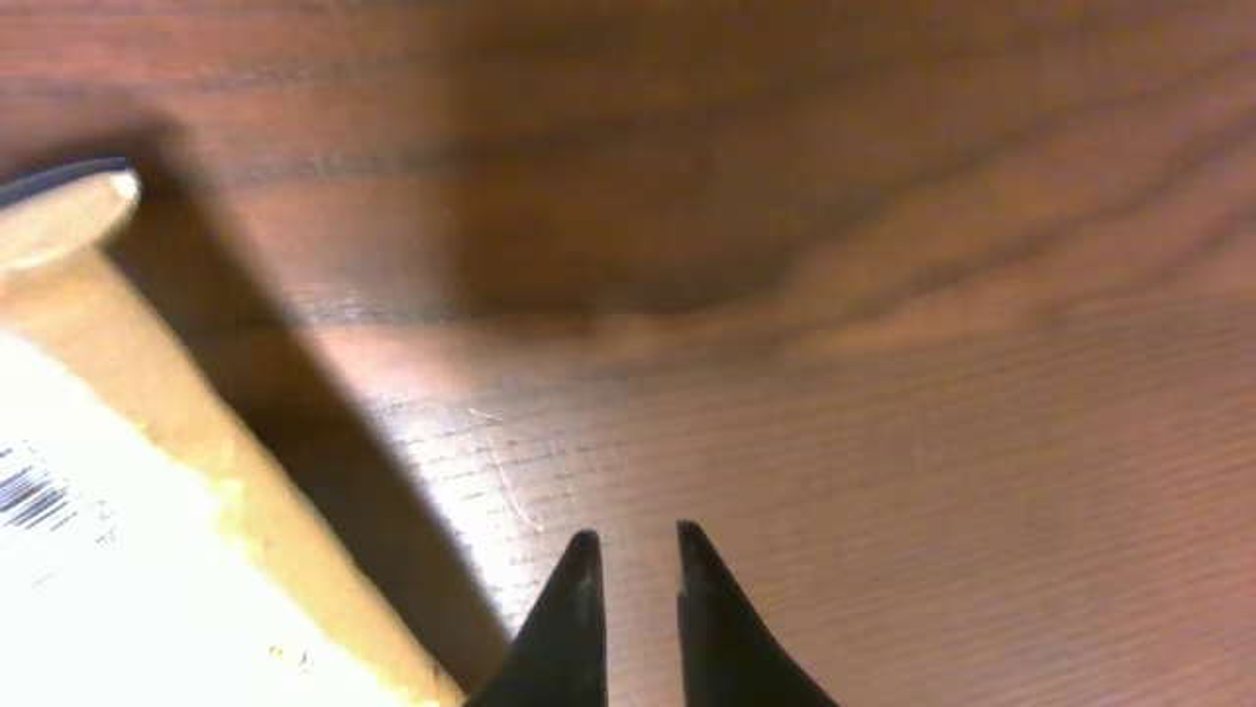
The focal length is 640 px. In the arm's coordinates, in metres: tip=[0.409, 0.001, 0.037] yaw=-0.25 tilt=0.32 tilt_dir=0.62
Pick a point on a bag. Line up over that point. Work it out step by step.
Bag: pixel (118, 531)
Going straight down, the gripper lands at: (577, 469)
Offset right in the picture ≈ -0.085 m
Offset up in the picture ≈ -0.001 m
Picture right, in the arm's axes = (cos(yaw), sin(yaw)) = (cos(-0.25), sin(-0.25)) = (0.969, -0.247)
Picture up, in the arm's axes = (-sin(yaw), cos(yaw)) = (0.247, 0.969)
Move = offset right × picture right + offset up × picture up = -0.085 × (0.969, -0.247) + (-0.001) × (0.247, 0.969) = (-0.083, 0.020) m
New position = tip + move = (0.409, 0.001) + (-0.083, 0.020) = (0.326, 0.021) m
Length of the move = √((-0.083)² + 0.020²) = 0.085 m
Lined up before moving (within 0.02 m)? 0.085 ≥ 0.02, so no
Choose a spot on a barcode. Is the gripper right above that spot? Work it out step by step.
Barcode: pixel (30, 499)
Going straight down, the gripper lands at: (577, 469)
Offset right in the picture ≈ -0.098 m
Offset up in the picture ≈ 0.006 m (measured in the arm's xy plane; from this camera angle, the point appears below the landing spot)
Picture right, in the arm's axes = (cos(yaw), sin(yaw)) = (cos(-0.25), sin(-0.25)) = (0.969, -0.247)
Picture up, in the arm's axes = (-sin(yaw), cos(yaw)) = (0.247, 0.969)
Move = offset right × picture right + offset up × picture up = -0.098 × (0.969, -0.247) + 0.006 × (0.247, 0.969) = (-0.093, 0.030) m
New position = tip + move = (0.409, 0.001) + (-0.093, 0.030) = (0.316, 0.031) m
Length of the move = √((-0.093)² + 0.030²) = 0.098 m
Lined up (within 0.02 m)? 0.098 ≥ 0.02, so no
